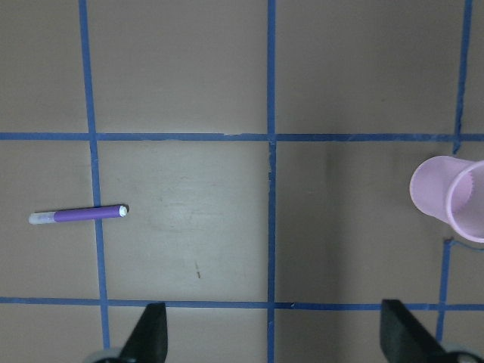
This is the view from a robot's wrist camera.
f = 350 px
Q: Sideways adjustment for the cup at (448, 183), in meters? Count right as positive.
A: 0.207
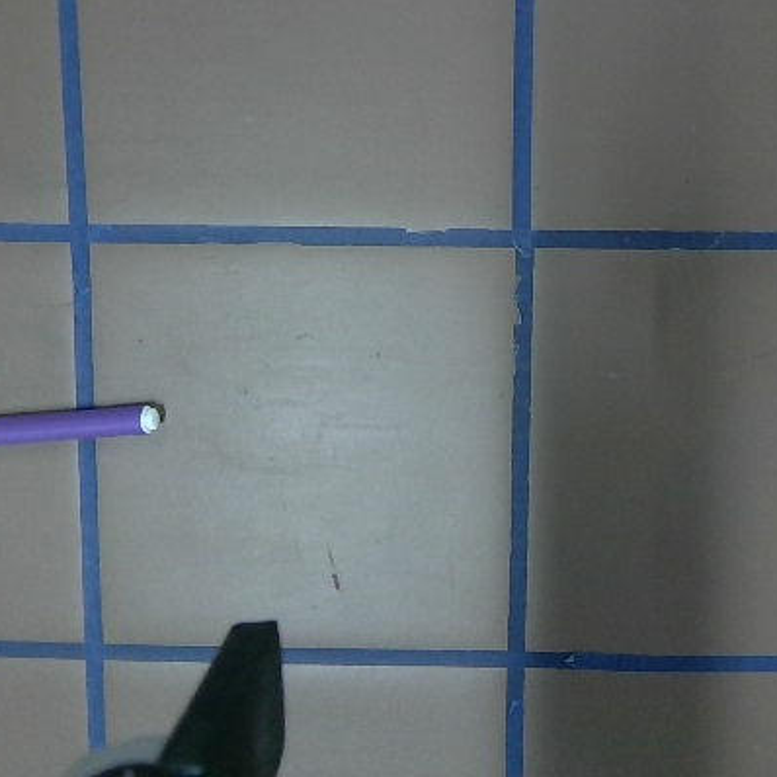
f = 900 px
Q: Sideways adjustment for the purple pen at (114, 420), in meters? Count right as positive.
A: -0.211
